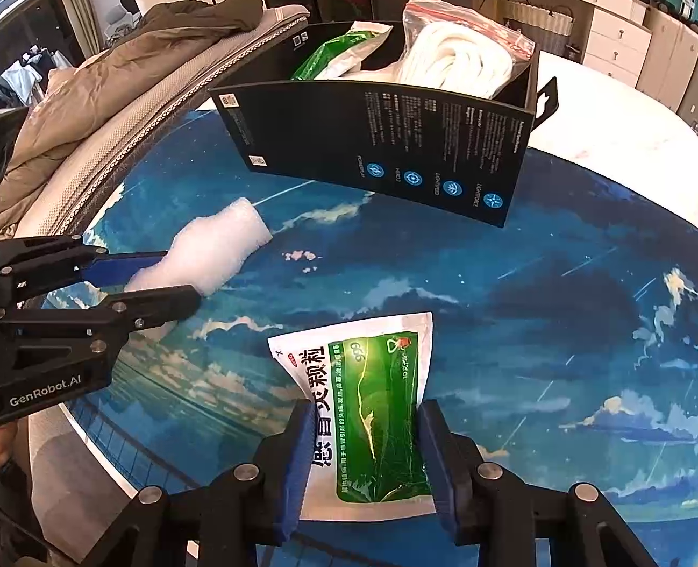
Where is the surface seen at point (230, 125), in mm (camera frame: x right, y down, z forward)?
(-76, -104, 187)

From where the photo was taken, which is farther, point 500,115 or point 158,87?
point 158,87

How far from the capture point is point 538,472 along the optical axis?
0.104m

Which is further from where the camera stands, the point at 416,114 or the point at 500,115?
the point at 416,114

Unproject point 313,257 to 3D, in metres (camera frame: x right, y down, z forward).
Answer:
(-0.018, -0.014, 0.173)

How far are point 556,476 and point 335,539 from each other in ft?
0.321

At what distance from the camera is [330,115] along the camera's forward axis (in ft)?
0.512

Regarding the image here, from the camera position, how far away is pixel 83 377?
0.083 metres

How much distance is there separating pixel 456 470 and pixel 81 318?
0.133 meters

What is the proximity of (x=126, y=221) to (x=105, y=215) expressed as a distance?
0.145 ft

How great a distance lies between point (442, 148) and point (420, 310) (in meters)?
0.079

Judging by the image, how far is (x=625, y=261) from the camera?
0.462 feet

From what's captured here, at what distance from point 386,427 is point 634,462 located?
125mm

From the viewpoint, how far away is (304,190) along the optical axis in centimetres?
20.0

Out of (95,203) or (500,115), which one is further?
(95,203)

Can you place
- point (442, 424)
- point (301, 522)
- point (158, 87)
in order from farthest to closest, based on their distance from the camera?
1. point (158, 87)
2. point (301, 522)
3. point (442, 424)

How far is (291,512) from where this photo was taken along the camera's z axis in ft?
0.208

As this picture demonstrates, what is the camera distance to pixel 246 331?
0.157 meters

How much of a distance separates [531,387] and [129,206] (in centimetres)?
30.2

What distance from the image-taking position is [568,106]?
215 mm

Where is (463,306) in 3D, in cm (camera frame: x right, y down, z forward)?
(5.3, 1.0, 14.8)

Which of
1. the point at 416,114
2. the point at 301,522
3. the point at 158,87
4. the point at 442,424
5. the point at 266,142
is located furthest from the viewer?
the point at 158,87

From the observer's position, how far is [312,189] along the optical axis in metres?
0.199
